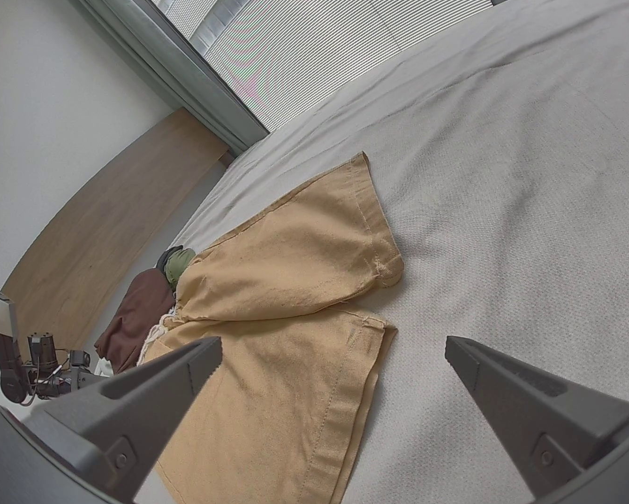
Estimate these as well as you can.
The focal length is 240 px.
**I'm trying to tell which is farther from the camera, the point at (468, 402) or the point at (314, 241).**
the point at (314, 241)

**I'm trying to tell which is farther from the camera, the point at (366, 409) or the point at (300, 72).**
the point at (300, 72)

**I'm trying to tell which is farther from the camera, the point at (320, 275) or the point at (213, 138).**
the point at (213, 138)

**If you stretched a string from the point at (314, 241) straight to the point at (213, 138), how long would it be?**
~1383 millimeters

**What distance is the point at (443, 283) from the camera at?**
~155 millimeters

